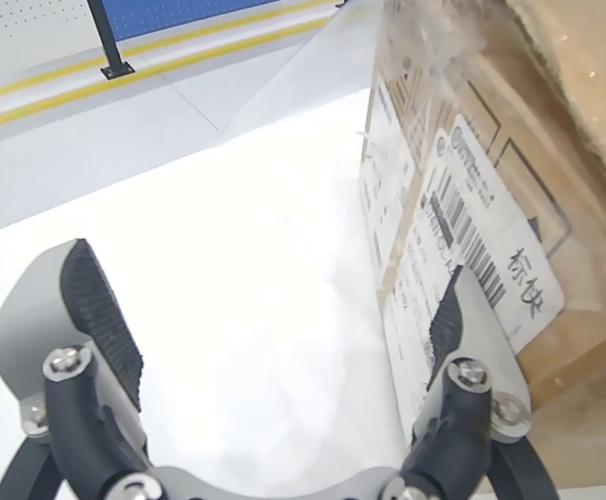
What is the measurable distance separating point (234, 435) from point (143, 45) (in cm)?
213.8

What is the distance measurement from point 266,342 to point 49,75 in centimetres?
204.3

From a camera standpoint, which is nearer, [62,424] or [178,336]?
[62,424]

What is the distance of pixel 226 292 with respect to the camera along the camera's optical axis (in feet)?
0.823

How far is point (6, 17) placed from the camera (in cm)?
140.4

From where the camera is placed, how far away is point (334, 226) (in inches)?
11.33

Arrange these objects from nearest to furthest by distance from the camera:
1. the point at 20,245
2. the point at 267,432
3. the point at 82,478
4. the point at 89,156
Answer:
1. the point at 82,478
2. the point at 267,432
3. the point at 20,245
4. the point at 89,156

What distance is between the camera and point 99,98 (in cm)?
162.7

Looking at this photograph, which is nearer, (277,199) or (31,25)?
(277,199)

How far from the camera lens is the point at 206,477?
7.20 inches

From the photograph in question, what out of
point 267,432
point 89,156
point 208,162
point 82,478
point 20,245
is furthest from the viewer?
point 89,156

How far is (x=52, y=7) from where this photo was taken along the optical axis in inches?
58.20

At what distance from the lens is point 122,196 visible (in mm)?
309

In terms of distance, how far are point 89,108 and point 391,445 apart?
6.073 ft

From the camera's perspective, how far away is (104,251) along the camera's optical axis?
0.887 ft

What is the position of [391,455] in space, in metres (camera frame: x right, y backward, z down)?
(0.045, -0.192, 0.105)

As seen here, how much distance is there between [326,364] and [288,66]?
1807 mm

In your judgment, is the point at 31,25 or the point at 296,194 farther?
the point at 31,25

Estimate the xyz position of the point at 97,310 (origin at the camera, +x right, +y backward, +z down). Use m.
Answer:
(-0.053, -0.093, 0.016)

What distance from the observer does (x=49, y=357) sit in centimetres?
7.5

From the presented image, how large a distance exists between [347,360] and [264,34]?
2.158m

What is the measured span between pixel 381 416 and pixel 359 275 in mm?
92

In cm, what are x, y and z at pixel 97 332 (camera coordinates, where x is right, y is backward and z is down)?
(-5.0, -8.7, 2.0)
